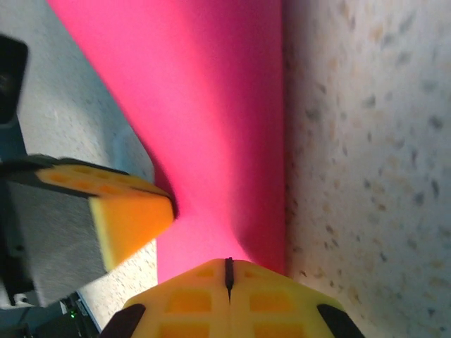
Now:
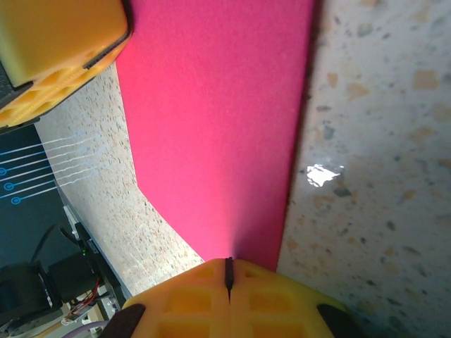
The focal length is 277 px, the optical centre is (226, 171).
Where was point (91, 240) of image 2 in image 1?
[81, 301]
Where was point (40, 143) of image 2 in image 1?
hidden
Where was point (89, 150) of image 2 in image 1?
hidden
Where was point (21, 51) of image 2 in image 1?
[116, 255]
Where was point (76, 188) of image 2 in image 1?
hidden
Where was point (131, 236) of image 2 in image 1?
hidden
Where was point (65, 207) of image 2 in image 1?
hidden
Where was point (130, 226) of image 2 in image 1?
hidden
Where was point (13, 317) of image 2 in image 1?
out of view
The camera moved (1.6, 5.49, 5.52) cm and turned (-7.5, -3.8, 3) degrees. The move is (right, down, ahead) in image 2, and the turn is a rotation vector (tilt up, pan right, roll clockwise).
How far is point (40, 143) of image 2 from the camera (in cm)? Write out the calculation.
Same point in image 1: hidden, so can't triangulate
Estimated depth ≈ 61.6 cm
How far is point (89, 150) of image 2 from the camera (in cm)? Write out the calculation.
Same point in image 1: hidden, so can't triangulate
Estimated depth ≈ 22.3 cm
